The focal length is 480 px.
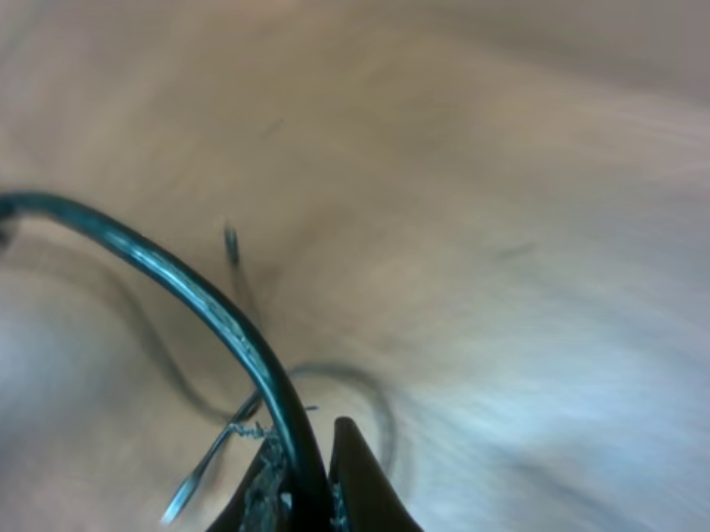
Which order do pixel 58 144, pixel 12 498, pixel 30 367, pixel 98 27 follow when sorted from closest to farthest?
pixel 12 498 < pixel 30 367 < pixel 58 144 < pixel 98 27

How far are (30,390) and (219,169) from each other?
284 millimetres

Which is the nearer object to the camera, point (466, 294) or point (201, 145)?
point (466, 294)

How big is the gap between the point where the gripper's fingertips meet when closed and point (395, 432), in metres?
0.236

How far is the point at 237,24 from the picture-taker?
1.769 ft

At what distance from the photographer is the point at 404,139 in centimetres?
40.0

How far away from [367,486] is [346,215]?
1.096 ft

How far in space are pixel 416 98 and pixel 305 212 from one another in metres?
0.135

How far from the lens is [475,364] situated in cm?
31.5

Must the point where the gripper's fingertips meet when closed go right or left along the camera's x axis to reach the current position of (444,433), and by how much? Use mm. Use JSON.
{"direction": "right", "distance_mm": 62}

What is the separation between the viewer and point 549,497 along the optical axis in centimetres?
27.5

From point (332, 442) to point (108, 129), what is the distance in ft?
1.506

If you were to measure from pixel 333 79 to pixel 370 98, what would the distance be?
0.051m

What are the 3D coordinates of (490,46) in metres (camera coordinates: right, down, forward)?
(0.112, -0.182, 0.403)

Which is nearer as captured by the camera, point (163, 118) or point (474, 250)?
point (474, 250)

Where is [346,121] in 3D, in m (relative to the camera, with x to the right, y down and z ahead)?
(-0.008, -0.129, 0.428)

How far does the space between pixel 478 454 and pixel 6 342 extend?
483 millimetres

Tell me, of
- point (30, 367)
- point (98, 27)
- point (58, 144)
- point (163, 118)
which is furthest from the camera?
point (98, 27)

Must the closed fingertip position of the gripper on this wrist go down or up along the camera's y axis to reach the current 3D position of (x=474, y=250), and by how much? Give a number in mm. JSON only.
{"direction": "up", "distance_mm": 45}

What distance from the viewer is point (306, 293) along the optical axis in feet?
1.239

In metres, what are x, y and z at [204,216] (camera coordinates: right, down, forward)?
(-0.143, -0.047, 0.448)

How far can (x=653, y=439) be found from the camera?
0.269m

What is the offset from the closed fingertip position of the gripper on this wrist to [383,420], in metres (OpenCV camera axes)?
(0.025, 0.069, 0.227)

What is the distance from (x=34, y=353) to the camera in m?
0.463

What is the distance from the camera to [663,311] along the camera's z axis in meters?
0.290

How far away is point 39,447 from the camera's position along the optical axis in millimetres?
418

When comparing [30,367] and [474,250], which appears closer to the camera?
[474,250]
